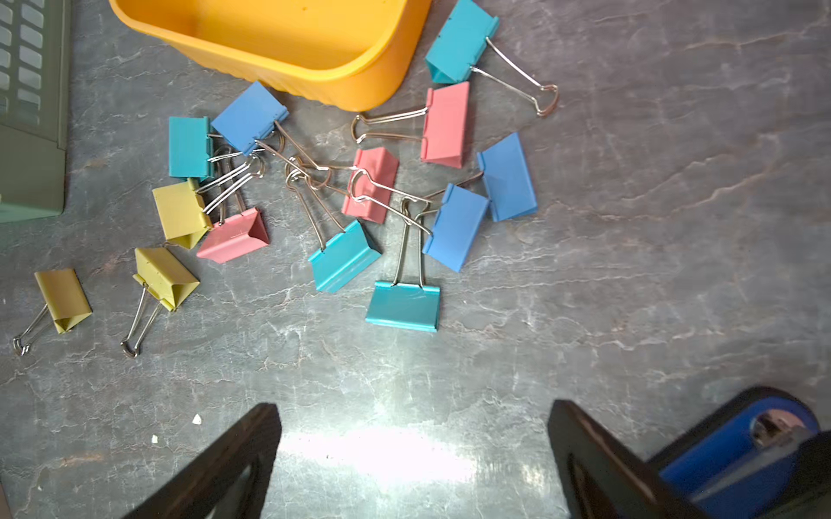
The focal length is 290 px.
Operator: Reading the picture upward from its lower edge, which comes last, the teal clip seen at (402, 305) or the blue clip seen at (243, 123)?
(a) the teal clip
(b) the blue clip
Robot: b
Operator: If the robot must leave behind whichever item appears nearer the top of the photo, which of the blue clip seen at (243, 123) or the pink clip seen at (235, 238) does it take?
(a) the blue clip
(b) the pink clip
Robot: b
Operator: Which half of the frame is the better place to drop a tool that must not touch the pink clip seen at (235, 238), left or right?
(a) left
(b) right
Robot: b
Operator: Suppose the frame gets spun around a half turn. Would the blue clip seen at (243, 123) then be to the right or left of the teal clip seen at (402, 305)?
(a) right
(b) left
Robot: a
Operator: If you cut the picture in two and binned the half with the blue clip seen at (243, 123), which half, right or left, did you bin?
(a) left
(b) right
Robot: a
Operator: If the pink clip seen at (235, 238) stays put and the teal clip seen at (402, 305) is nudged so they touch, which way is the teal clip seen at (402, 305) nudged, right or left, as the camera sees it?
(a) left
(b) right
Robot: a
